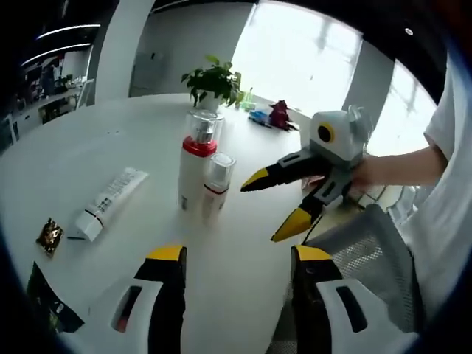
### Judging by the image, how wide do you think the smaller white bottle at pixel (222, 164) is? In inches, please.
Roughly 1.2 in.

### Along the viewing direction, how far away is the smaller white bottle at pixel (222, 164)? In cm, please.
Maybe 18.5 cm.

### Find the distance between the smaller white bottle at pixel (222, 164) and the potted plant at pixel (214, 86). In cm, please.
Around 78.9 cm.

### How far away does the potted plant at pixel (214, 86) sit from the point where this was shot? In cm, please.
78.0 cm from the camera.

